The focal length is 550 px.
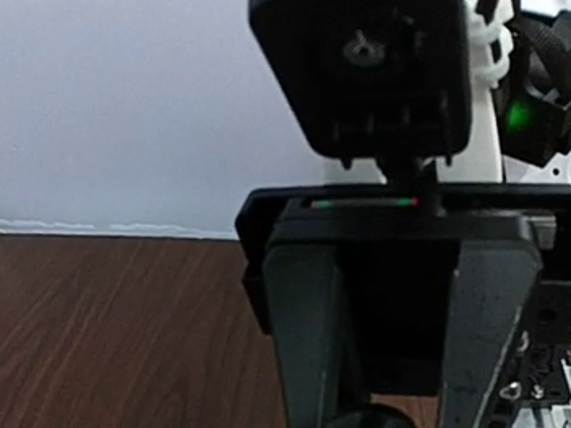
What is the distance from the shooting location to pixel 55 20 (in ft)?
2.109

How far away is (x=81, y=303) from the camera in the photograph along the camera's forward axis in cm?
58.6

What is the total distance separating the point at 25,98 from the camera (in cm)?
70.3

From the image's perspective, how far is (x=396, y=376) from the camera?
15.3 cm

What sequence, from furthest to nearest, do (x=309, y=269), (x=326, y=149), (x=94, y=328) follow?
1. (x=94, y=328)
2. (x=309, y=269)
3. (x=326, y=149)

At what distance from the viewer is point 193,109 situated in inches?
26.71

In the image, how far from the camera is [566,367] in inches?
18.37

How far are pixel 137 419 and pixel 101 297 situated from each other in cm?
19.2

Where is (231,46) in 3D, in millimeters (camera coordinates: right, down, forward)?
(-65, -201, 631)

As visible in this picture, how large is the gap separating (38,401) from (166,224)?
351mm

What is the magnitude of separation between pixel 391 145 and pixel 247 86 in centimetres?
56.8

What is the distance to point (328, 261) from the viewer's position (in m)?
0.133

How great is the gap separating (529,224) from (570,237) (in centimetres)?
1.7

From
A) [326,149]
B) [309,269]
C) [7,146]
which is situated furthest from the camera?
[7,146]

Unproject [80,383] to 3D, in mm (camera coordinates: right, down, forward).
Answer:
(-199, 157, 481)

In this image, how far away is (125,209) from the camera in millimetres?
766

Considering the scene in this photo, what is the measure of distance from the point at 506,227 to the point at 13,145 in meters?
0.773

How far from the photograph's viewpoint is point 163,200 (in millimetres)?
749

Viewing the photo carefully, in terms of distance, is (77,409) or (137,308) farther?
(137,308)

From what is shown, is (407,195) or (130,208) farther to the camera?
(130,208)

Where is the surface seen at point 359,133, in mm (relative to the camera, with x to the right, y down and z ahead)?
(14, -16, 107)

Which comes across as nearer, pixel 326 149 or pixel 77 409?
pixel 326 149

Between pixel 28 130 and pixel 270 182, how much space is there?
0.359 metres
